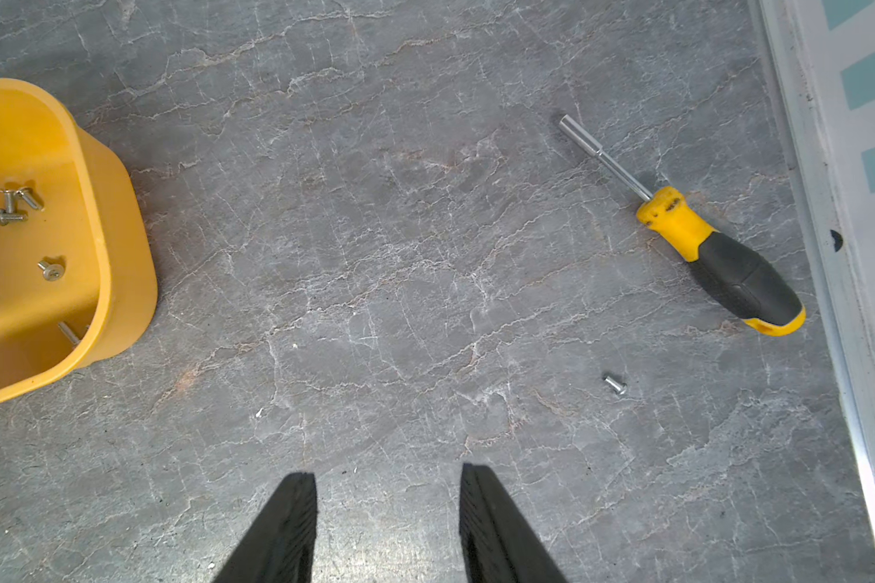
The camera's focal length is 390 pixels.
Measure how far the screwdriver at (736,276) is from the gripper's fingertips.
25.7 centimetres
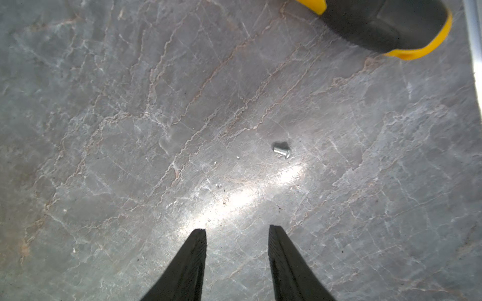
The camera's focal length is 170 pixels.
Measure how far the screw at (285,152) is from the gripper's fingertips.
7.4 centimetres
